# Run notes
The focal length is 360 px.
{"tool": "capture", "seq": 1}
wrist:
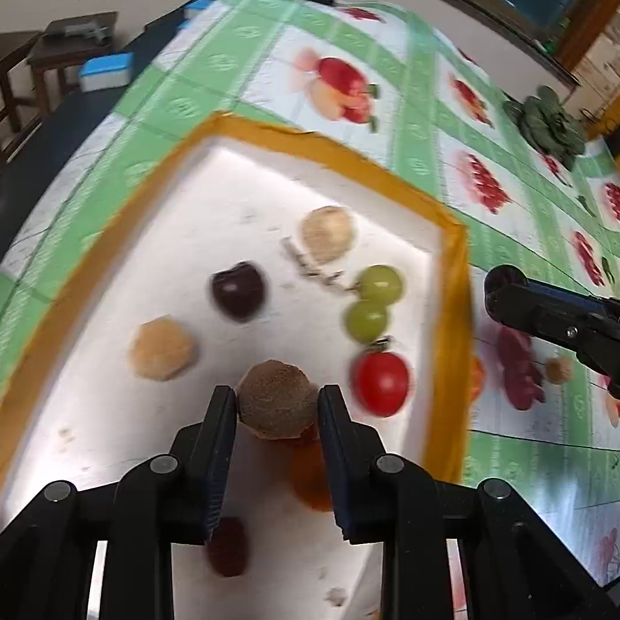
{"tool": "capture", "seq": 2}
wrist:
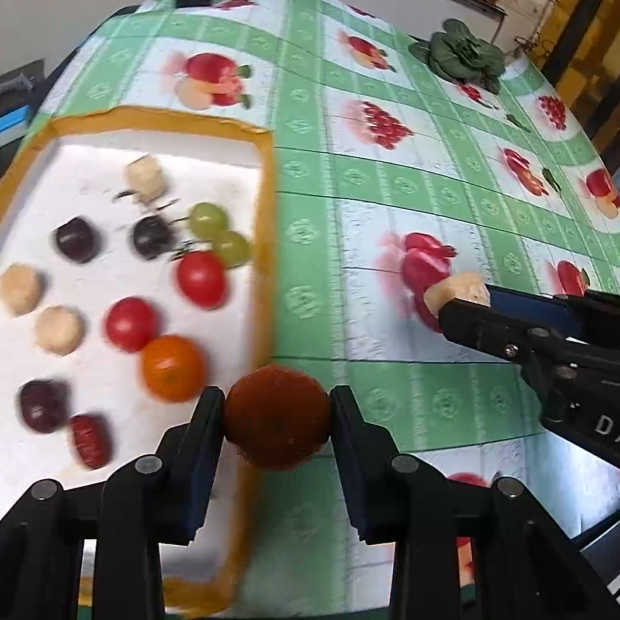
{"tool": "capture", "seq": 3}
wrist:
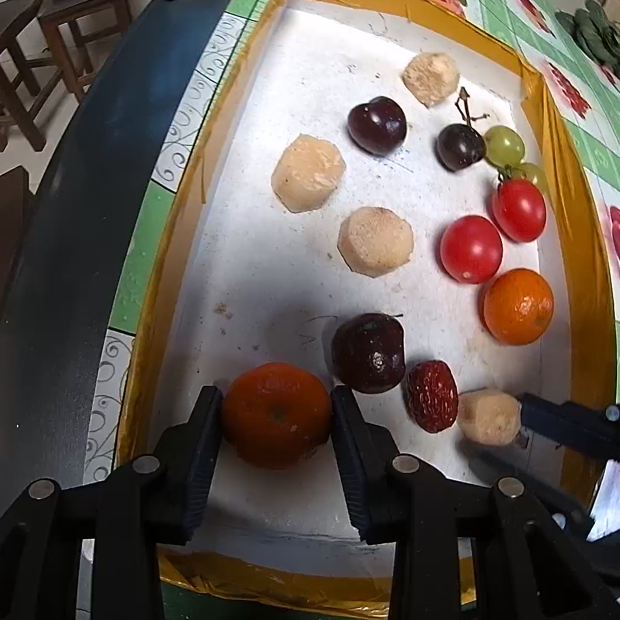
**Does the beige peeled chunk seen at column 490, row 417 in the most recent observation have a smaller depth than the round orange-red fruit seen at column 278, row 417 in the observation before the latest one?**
no

